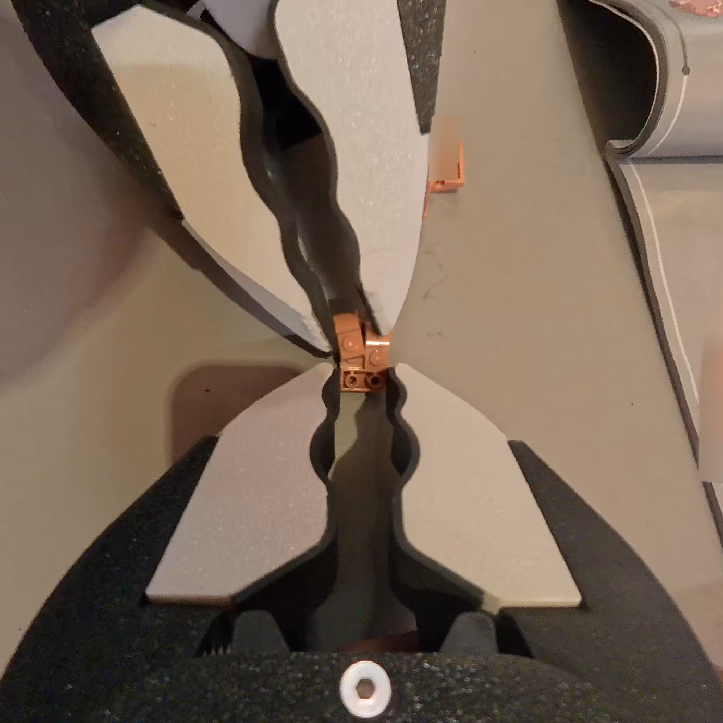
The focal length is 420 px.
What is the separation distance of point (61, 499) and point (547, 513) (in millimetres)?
139

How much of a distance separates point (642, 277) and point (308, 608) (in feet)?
0.612

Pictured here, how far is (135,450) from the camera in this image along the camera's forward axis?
13.5 cm

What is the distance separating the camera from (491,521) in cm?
7.3

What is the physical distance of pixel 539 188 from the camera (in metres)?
0.189

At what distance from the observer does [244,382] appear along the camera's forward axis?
147mm

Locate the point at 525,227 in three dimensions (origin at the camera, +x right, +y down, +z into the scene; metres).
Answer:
(0.069, -0.054, 0.182)

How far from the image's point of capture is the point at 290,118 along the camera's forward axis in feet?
0.529

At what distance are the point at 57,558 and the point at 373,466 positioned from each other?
101 mm

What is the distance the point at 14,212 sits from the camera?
15.7cm

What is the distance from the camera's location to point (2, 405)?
0.135 metres

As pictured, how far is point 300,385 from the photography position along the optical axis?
113 mm

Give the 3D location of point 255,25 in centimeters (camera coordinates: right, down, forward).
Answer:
(-2.6, -8.3, 11.5)

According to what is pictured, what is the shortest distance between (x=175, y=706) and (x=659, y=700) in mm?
59

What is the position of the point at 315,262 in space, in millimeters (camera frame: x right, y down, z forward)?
(-17, -36, 165)

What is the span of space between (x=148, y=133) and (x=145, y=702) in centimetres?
11.6

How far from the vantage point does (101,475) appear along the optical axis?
0.131 m

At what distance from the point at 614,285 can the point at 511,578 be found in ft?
0.511
